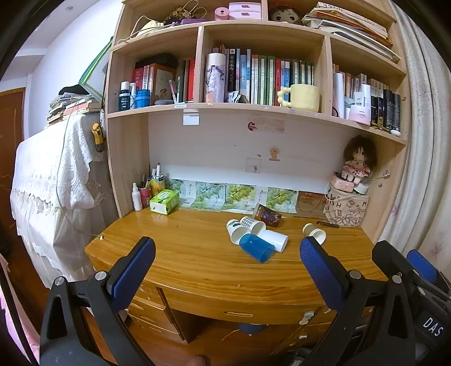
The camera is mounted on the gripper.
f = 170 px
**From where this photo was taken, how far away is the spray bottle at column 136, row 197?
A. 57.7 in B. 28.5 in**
B.

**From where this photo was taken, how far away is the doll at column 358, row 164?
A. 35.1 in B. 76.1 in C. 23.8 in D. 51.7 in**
C.

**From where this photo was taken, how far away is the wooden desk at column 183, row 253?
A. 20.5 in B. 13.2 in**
A.

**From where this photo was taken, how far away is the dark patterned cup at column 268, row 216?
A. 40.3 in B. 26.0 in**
B.

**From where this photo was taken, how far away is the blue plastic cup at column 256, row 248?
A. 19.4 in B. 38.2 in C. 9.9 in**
A.

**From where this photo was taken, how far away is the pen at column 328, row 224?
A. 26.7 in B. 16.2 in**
A.

